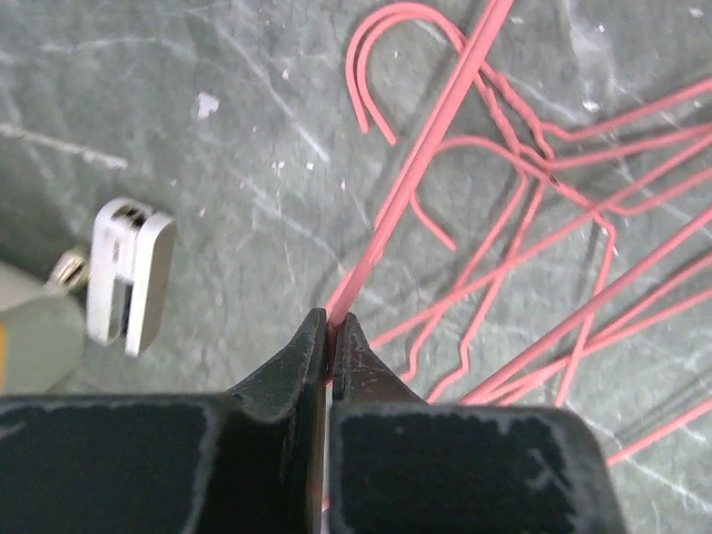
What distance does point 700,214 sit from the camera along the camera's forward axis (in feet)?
0.716

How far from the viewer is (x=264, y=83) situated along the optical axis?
218 mm

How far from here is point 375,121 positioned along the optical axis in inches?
8.64

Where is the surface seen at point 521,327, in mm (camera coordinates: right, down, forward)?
(102, 35, 267)

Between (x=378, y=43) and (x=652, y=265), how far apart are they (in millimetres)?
186

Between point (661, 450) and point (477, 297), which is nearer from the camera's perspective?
point (477, 297)

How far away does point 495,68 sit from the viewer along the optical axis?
199mm

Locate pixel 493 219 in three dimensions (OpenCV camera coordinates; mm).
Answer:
(75, -27, 236)

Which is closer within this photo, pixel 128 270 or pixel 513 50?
pixel 513 50

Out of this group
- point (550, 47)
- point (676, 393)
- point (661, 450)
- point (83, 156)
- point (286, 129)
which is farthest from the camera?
point (661, 450)

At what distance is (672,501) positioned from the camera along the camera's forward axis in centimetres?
32.5

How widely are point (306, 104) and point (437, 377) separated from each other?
19.3cm

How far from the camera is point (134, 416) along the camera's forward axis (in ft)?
0.136

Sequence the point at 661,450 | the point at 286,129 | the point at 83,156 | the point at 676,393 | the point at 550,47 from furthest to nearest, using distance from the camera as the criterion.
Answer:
1. the point at 661,450
2. the point at 676,393
3. the point at 83,156
4. the point at 286,129
5. the point at 550,47

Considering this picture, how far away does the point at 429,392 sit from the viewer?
0.305 metres

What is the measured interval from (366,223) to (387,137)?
49 mm

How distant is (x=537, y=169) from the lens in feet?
0.716

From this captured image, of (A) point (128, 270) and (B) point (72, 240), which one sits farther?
(B) point (72, 240)

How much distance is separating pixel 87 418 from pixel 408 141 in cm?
20.4

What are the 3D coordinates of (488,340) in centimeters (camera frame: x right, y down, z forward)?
(8.5, 4.5, 27.6)

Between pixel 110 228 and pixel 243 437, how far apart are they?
237mm

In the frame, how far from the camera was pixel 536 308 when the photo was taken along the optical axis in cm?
25.9

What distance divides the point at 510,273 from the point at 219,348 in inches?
8.07
